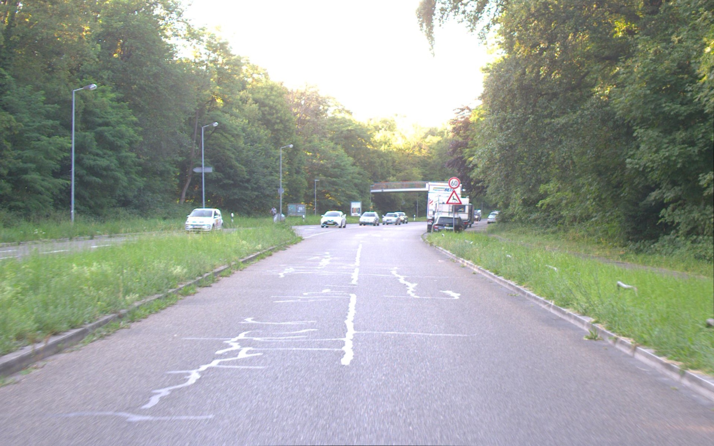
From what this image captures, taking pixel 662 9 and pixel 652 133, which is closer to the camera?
pixel 652 133

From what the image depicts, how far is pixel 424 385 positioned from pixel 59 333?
4691 mm

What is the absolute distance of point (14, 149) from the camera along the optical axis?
64497mm

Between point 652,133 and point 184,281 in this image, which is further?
point 652,133

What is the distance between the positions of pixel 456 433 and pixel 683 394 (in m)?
2.98

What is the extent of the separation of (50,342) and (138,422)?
4255 mm

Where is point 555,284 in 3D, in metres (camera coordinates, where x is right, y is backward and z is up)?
(3.38, -21.44, -1.11)

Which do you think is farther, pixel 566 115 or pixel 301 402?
pixel 566 115

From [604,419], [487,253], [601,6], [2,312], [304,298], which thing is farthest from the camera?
[601,6]

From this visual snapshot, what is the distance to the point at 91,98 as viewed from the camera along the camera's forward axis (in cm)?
7611

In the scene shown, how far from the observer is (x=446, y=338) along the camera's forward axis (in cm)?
1507

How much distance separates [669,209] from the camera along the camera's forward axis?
42181mm

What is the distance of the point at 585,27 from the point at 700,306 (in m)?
24.2

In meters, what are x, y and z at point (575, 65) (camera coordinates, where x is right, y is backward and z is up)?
(7.00, -40.39, 4.82)

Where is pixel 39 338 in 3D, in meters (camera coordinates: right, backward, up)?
(-2.90, -11.71, -1.10)

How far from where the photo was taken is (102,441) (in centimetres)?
833

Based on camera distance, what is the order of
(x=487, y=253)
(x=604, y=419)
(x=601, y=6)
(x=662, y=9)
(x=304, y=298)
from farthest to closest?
(x=662, y=9) > (x=601, y=6) > (x=487, y=253) > (x=304, y=298) > (x=604, y=419)

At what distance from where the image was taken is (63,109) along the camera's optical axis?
75943 mm

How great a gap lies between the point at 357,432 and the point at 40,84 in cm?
6676

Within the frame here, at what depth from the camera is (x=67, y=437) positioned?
8.42 metres

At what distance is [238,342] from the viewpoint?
1409 centimetres

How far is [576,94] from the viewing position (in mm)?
41090

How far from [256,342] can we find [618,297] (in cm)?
566
